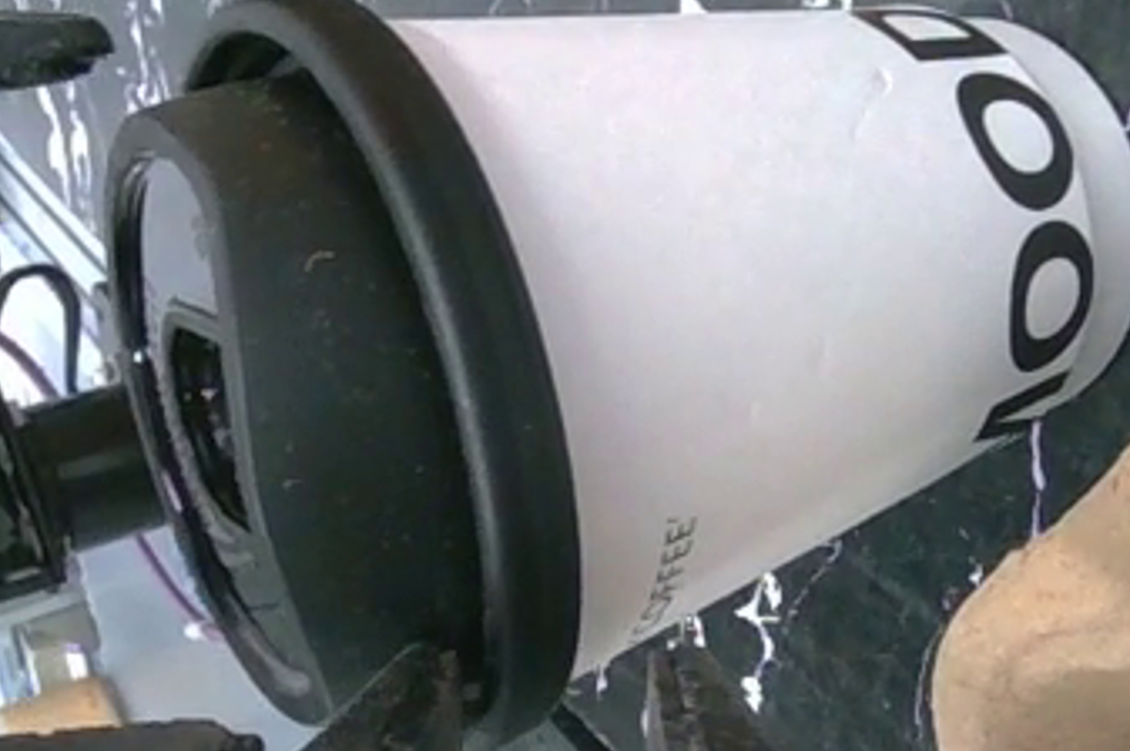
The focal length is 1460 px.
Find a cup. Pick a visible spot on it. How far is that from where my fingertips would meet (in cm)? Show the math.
Where the fingertips would meet: at (542, 670), depth ≈ 14.9 cm
Cup: at (719, 256), depth ≈ 15.2 cm
Ahead = object depth - fingertip depth = 15.2 - 14.9 = 0.3 cm
Right of the fingertips ≈ 1.8 cm
Down from the fingertips ≈ -4.3 cm
Straight-line distance = sqrt(ahead^2 + right^2 + down^2) = sqrt(0.3^2 + 1.8^2 + (-4.3)^2) = 4.7 cm
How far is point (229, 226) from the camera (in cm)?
13.2
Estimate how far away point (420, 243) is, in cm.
13.1
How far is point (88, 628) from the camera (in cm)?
93.9
